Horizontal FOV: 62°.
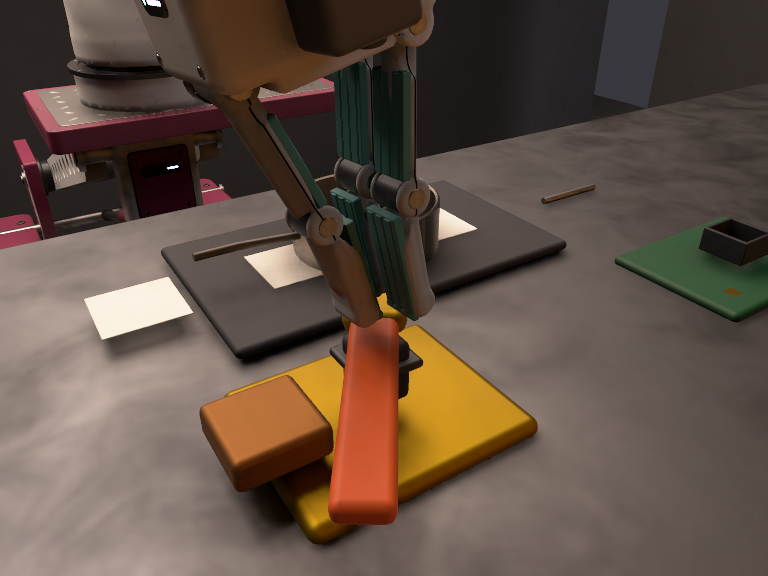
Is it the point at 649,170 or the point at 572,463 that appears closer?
the point at 572,463

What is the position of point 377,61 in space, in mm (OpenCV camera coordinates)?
(-26, -891, 2508)

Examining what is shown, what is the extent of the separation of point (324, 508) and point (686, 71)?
8.360 feet

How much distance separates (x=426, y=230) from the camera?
1.457 feet

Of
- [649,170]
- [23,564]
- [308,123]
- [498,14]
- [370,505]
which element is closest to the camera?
[370,505]

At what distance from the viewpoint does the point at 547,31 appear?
2.913 meters

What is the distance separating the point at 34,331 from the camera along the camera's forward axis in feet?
1.321

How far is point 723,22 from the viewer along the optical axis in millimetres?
2202

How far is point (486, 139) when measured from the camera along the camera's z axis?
2.994 metres

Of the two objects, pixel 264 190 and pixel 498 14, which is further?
pixel 498 14

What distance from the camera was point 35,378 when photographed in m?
0.361

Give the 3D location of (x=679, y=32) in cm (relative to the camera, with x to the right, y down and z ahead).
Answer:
(108.7, -94.0, 234.5)

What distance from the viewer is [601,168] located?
2.164 feet

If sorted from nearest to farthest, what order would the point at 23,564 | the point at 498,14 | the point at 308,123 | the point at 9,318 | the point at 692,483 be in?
the point at 23,564 → the point at 692,483 → the point at 9,318 → the point at 308,123 → the point at 498,14

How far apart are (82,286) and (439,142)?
252.7cm

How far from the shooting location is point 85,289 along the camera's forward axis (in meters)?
0.448

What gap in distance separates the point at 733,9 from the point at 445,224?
2193 millimetres

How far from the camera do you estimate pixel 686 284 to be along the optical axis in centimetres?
44.0

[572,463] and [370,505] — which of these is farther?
[572,463]

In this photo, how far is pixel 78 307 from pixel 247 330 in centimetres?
13.0

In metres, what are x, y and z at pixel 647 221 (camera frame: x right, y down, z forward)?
(0.225, -0.057, 0.545)

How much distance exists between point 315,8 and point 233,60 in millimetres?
27

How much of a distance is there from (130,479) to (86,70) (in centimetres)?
55.5
